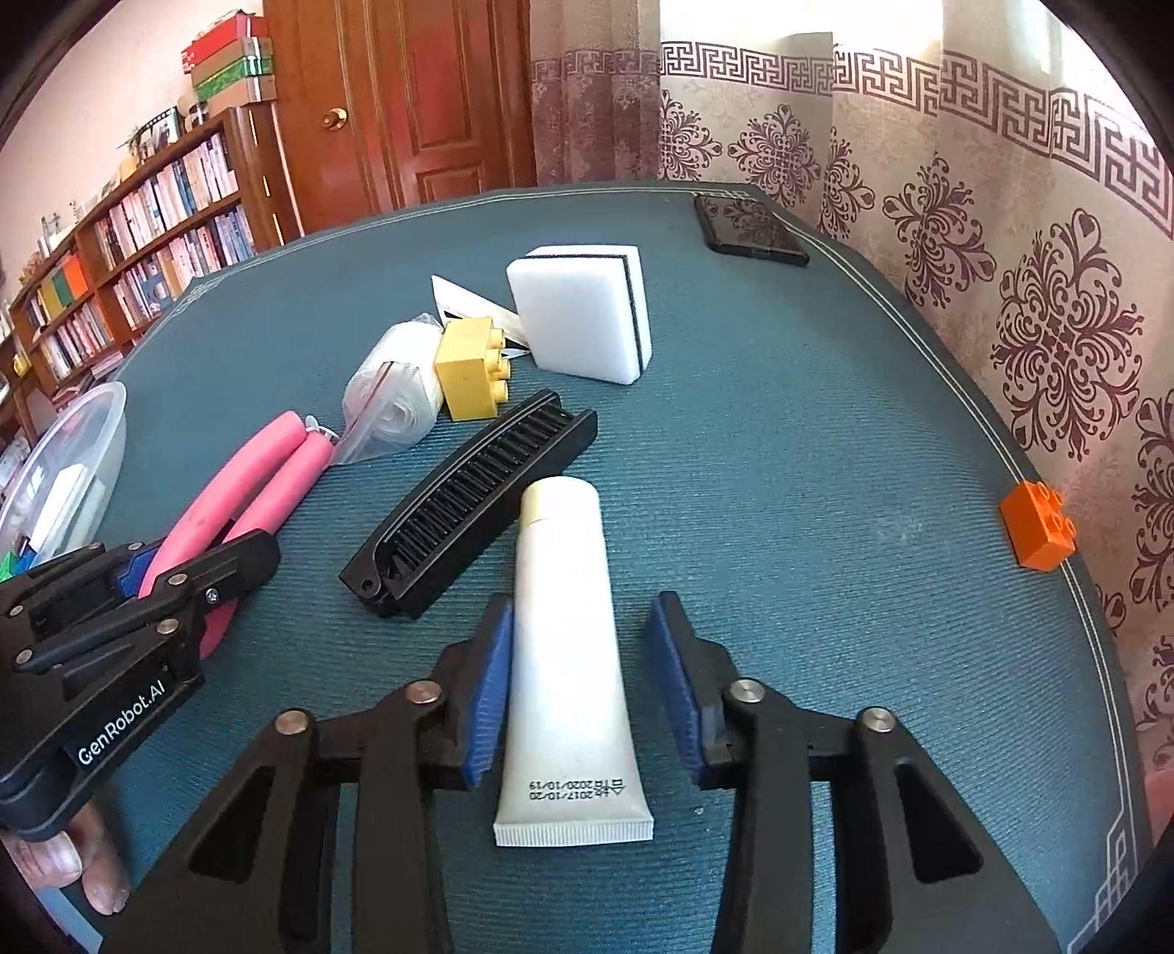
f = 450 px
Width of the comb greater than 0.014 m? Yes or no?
Yes
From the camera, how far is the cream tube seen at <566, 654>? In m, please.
0.10 m
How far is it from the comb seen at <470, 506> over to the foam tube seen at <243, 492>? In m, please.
0.09 m
